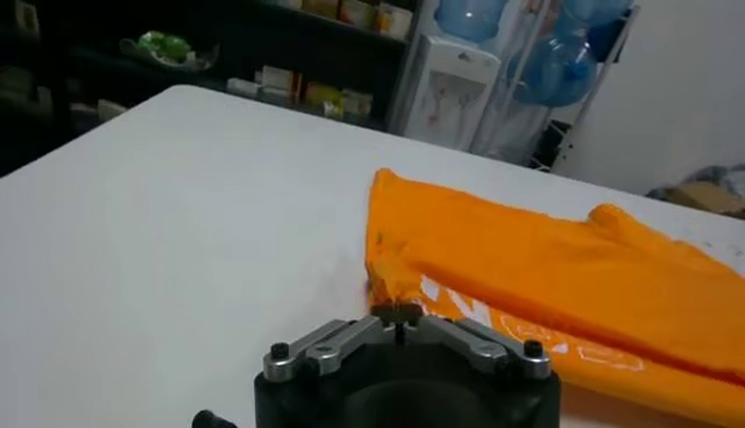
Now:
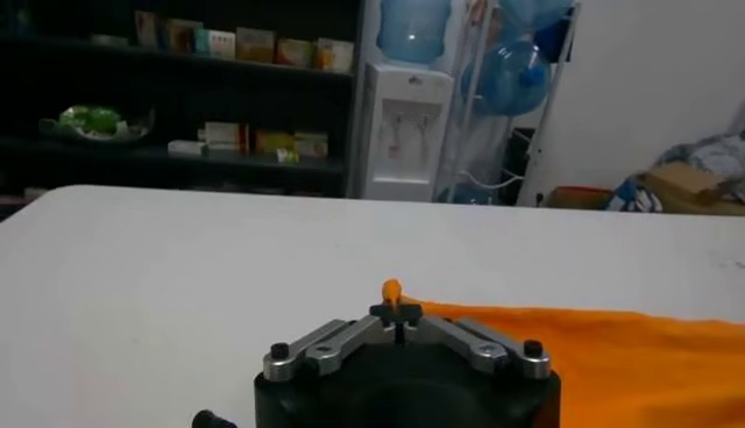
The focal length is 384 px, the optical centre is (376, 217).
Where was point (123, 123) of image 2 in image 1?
[193, 54]
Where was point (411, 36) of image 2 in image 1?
[468, 14]
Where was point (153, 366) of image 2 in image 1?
[261, 198]
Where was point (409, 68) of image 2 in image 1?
[460, 44]
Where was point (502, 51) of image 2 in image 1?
[553, 42]
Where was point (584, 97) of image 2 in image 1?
[627, 101]
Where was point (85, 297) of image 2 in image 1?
[212, 154]
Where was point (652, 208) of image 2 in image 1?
hidden
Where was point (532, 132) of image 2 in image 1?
[567, 127]
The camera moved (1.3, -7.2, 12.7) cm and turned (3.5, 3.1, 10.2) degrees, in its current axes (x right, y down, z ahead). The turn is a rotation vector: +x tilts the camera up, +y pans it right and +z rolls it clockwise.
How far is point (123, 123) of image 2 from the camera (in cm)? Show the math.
In image 1: (193, 54)
Lens distortion: small
With the camera's turn undone = (193, 54) rotated by (-3.5, -3.1, -10.2) degrees = (147, 113)
Parallax in x = 147 - 123 = 24 px
Pixels from centre = 147 - 376 = -229 px
Depth = (focal length * move right - pixels from centre * move ahead) / parallax = (384 * 1.3 - (-229) * 12.7) / 24 = (499.2 - (-2908.3)) / 24 = 3407.5 / 24 = 142.0 cm
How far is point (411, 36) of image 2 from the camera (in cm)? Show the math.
In image 1: (468, 14)
Lens distortion: small
With the camera's turn undone = (468, 14) rotated by (-3.5, -3.1, -10.2) degrees = (410, 34)
Parallax in y = 34 - 36 = -2 px, too small to triangulate
Depth by eye ≈ 142.0 cm
